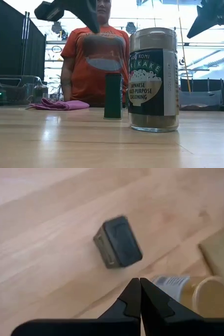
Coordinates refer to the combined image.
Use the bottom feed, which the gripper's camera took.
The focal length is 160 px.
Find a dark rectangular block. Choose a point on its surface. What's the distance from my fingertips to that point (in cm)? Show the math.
Where the fingertips would meet: at (136, 286), depth ≈ 11.0 cm
Dark rectangular block: at (118, 243), depth ≈ 18.0 cm
Ahead = object depth - fingertip depth = 18.0 - 11.0 = 7.0 cm
Right of the fingertips ≈ -1.4 cm
Down from the fingertips ≈ -3.5 cm
Total distance = √(ahead² + right² + down²) = √(7.0² + (-1.4)² + (-3.5)²) = 8.0 cm
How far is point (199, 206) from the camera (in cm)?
32.2
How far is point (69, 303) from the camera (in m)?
0.24
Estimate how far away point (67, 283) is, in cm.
23.7
